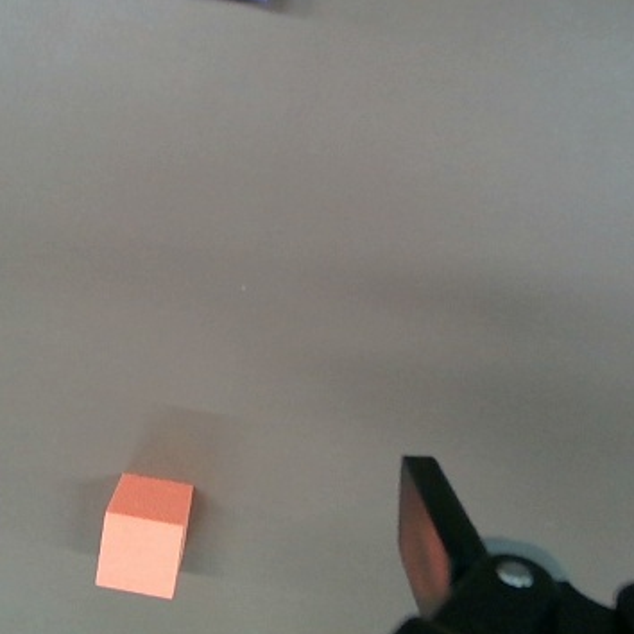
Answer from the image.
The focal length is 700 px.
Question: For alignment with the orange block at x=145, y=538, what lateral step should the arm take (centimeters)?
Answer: left: 6.3 centimeters

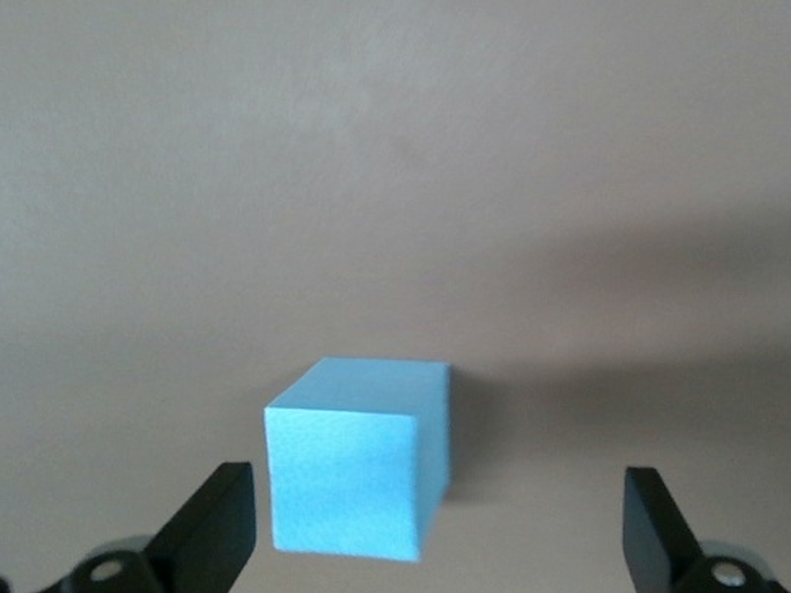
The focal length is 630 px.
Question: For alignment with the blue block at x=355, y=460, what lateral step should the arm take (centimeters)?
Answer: left: 3.5 centimeters

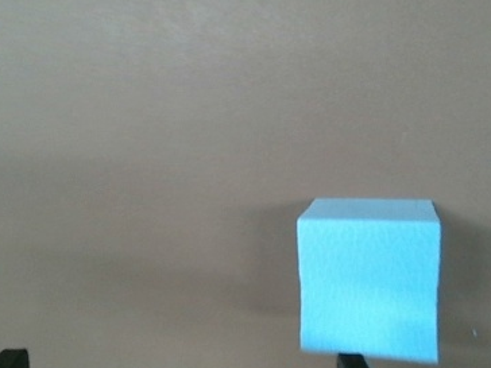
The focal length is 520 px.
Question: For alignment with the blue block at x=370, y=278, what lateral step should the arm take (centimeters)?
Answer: right: 7.3 centimeters

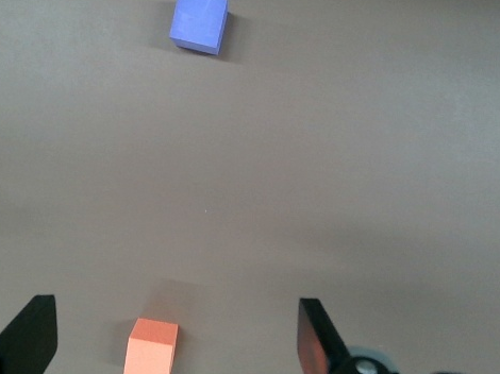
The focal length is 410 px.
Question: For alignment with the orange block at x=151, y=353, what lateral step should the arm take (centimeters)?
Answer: left: 6.1 centimeters

